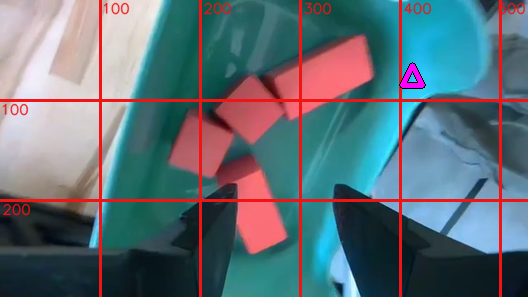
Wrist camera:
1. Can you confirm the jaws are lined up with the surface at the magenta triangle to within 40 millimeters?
no
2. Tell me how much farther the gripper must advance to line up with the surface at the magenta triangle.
72 millimeters or so.
